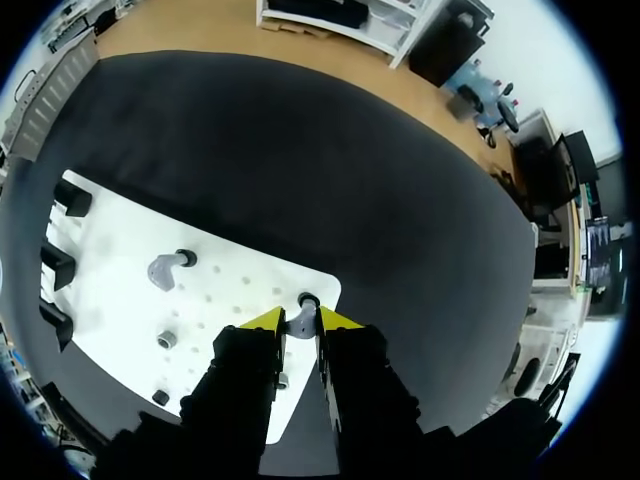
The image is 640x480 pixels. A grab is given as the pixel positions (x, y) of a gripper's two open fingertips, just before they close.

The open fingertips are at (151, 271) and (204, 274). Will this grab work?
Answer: Yes

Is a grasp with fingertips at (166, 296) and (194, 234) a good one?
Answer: Yes

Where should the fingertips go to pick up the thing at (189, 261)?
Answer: [[162, 245], [203, 289]]

